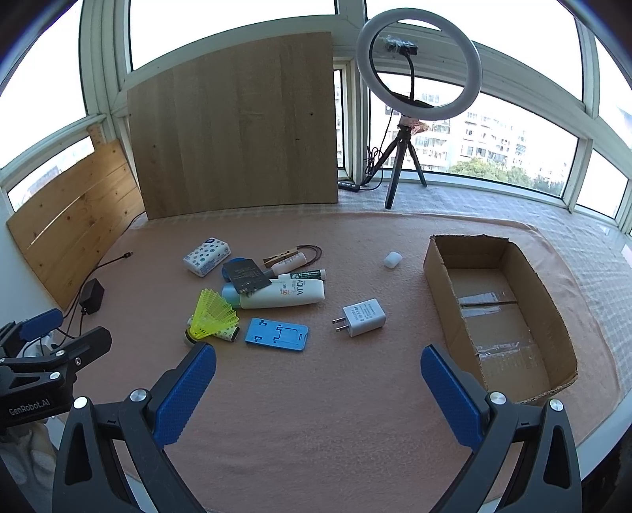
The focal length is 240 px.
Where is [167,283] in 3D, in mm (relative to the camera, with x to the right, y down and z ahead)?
(-274, 16, 387)

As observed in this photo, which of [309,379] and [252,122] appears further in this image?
[252,122]

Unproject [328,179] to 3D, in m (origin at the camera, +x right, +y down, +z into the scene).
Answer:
(0.025, -0.209, 0.508)

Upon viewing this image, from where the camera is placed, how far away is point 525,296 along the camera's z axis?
277mm

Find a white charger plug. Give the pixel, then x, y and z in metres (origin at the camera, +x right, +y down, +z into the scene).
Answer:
(362,317), at (0.054, 0.052, 0.288)

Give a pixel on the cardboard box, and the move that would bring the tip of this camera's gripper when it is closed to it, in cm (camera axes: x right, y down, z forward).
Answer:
(446,300), offset (15.9, -0.4, 14.0)

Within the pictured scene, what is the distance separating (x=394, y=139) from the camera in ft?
1.57

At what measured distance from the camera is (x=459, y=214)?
1.591ft

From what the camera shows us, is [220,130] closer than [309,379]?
No

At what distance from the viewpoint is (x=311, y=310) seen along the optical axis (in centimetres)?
32.8

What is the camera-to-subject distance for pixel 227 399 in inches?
9.50

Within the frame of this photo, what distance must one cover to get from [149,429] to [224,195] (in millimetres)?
571

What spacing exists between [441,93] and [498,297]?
0.41 meters

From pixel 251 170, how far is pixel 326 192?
0.592ft

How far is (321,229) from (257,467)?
403mm

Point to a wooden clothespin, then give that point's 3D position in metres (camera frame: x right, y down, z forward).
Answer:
[281, 257], at (-0.059, -0.028, 0.393)

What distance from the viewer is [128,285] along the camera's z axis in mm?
388

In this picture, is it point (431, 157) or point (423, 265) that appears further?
point (431, 157)

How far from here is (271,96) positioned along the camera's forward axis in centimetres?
40.7

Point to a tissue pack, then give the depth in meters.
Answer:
(205, 257), 0.384 meters

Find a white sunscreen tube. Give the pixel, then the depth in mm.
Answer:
(288,295), 320 mm

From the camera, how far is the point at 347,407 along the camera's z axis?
0.23 m
